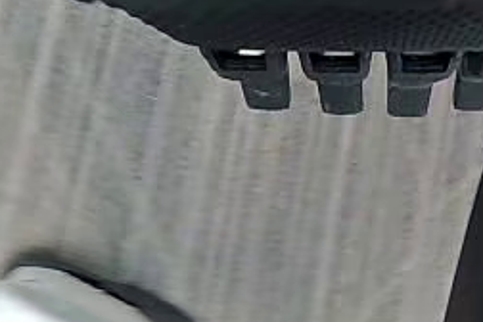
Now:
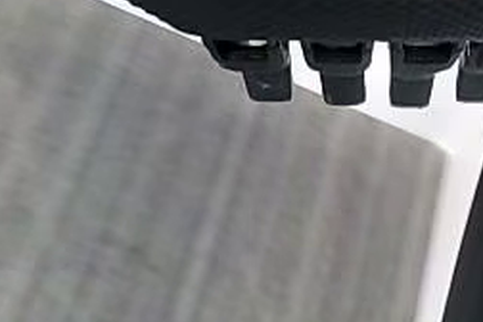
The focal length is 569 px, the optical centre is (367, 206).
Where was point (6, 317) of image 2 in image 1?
[209, 143]
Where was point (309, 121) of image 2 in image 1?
out of view
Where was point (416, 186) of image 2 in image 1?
out of view
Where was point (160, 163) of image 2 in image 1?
hidden
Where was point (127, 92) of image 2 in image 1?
out of view
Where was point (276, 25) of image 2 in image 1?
on the gripper
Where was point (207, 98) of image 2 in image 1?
out of view
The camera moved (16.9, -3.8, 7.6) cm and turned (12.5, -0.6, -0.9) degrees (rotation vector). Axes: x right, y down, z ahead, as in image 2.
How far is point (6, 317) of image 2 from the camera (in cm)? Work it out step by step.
In image 1: (209, 143)
Lens distortion: small
Corrected for the turn = (209, 143) rotated by (-12.5, 0.6, 0.9) degrees = (216, 265)
Parallax in x = 216 - 6 = 210 px
Pixels from centre = 216 - 367 = -151 px
Depth = (focal length * move right - pixels from centre * move ahead) / parallax = (569 * 16.9 - (-151) * 7.6) / 210 = (9616.1 - (-1147.6)) / 210 = 10763.7 / 210 = 51.3 cm
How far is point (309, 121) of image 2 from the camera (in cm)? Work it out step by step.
In image 1: out of view, so can't triangulate
Depth ~ 69.5 cm
